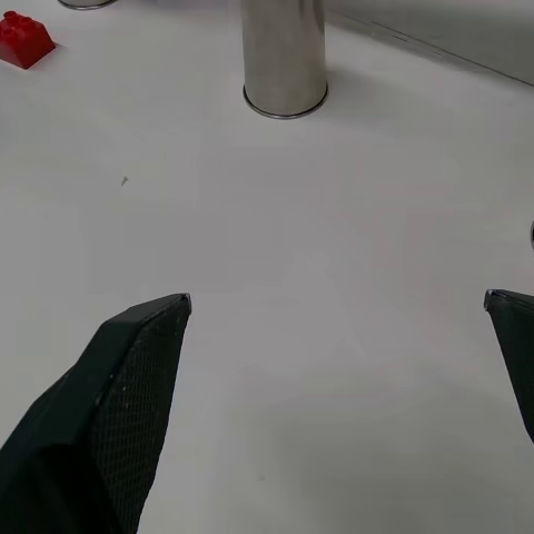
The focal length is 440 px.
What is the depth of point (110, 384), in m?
0.064
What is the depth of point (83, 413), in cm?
5.9
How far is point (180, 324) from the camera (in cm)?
9.7
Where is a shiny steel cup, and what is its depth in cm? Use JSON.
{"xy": [284, 30], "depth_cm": 25.3}
